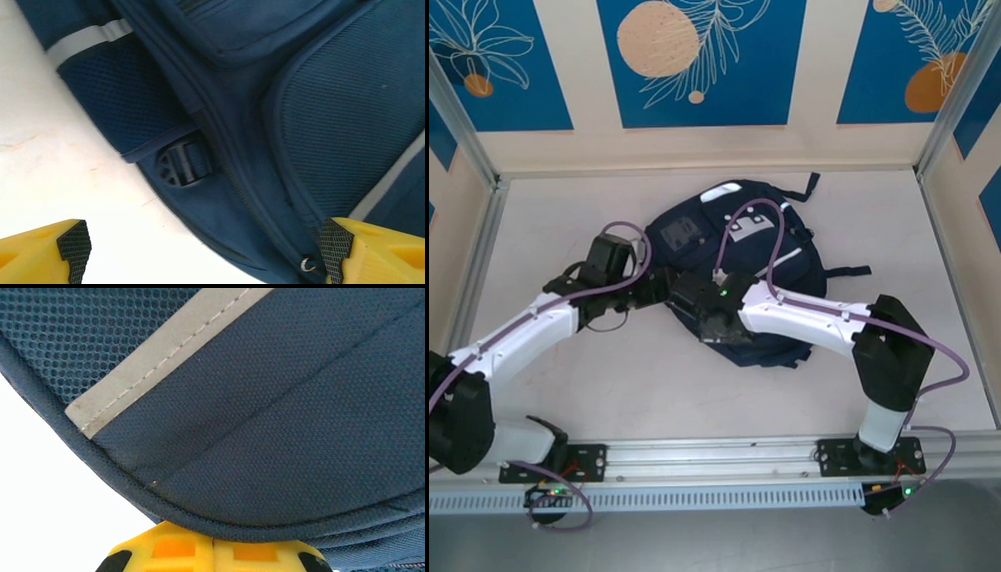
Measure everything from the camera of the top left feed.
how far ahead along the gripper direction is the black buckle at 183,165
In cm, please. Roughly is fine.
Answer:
8 centimetres from the fingertips.
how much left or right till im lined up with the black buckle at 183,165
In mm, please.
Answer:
Roughly 13 millimetres to the left.
